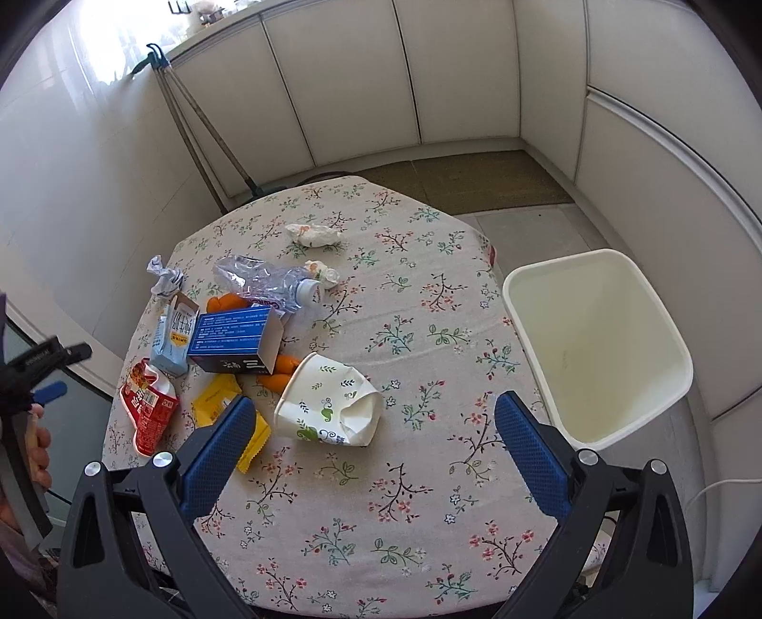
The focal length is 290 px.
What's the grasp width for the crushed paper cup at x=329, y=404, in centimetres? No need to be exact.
9 cm
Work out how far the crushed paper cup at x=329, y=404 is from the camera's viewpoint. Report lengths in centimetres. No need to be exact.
25 cm
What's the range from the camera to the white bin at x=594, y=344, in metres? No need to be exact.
0.40 m
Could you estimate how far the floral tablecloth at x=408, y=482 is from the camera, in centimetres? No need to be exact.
22 cm
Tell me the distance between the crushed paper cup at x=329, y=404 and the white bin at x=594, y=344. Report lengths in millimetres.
441 mm
